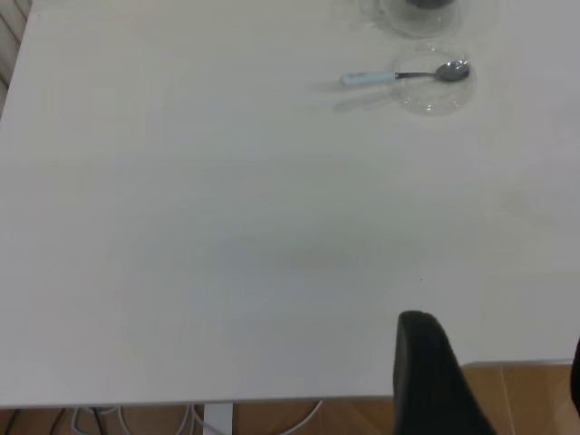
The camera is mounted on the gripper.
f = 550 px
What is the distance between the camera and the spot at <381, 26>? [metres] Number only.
0.609
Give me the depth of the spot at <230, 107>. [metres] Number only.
0.568
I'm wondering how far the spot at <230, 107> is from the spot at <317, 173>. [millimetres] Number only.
118
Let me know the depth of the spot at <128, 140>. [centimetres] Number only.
55.4
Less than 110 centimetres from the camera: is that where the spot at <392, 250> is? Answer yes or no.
yes
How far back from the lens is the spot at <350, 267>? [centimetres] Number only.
48.9
